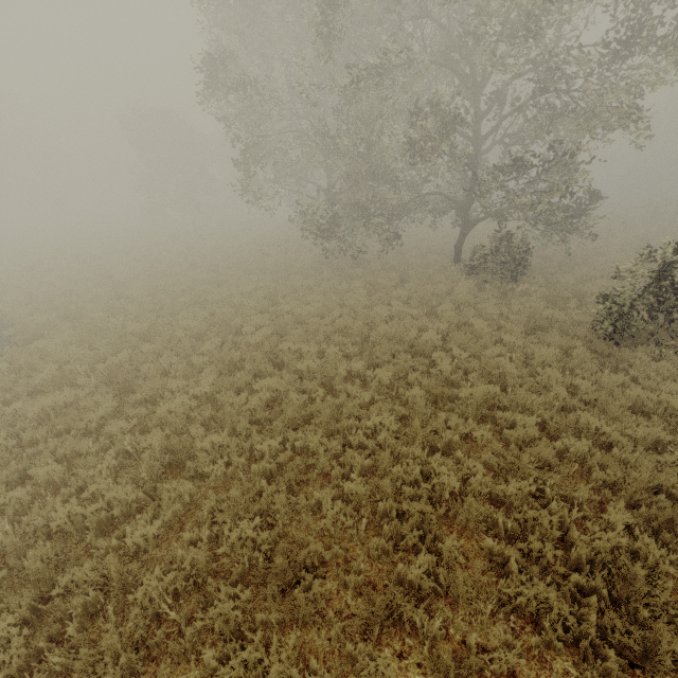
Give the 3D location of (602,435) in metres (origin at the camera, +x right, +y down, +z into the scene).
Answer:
(5.09, 1.87, 6.55)

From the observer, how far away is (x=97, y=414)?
743 centimetres

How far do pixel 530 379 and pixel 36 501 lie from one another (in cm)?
1018

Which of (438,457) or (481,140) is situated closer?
(438,457)

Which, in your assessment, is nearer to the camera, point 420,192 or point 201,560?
point 201,560

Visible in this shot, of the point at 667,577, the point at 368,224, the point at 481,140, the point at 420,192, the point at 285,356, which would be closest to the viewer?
the point at 667,577

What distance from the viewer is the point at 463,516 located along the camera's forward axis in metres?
5.17

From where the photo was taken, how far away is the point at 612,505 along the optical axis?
5242 mm

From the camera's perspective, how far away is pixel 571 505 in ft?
17.9

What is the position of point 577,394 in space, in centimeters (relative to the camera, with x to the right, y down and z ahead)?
(554, 129, 786)

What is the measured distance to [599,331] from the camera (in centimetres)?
1043

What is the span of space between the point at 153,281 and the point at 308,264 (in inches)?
335

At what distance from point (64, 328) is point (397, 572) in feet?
45.3

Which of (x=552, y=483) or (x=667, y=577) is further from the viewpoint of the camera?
(x=552, y=483)

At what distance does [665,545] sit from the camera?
466 cm

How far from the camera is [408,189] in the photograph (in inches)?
790

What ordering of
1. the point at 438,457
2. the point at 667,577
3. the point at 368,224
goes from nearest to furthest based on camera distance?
the point at 667,577 < the point at 438,457 < the point at 368,224

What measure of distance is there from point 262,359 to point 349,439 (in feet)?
12.1

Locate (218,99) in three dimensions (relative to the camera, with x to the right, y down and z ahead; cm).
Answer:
(-552, -1101, 1555)

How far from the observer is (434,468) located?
222 inches

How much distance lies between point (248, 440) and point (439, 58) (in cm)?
1586

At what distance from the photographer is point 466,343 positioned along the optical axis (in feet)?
32.3
